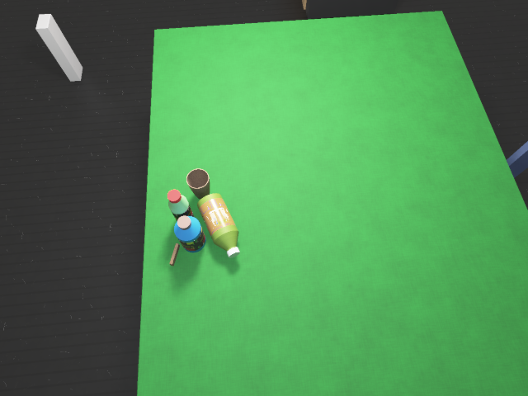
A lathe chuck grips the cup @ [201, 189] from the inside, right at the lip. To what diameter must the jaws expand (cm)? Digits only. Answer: 5.4
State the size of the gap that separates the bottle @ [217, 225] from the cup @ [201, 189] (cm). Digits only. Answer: 1.7
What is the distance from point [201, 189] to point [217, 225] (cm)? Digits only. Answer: 10.3
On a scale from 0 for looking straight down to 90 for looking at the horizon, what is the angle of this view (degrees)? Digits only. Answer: 25
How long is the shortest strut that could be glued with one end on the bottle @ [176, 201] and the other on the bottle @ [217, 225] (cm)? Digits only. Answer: 1.7
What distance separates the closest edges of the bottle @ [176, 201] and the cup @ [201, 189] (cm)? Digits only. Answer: 3.2
